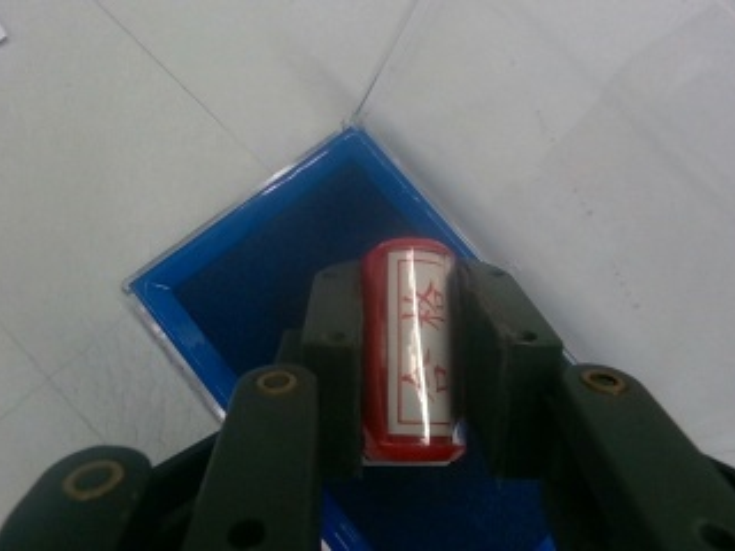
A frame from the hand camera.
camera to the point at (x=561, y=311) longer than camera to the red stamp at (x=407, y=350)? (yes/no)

yes

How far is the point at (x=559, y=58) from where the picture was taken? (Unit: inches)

approximately 7.4in

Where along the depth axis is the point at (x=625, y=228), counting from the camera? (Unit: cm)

approximately 17.4cm

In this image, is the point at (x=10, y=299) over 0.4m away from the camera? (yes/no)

no

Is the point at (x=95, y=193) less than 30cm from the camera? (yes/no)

yes

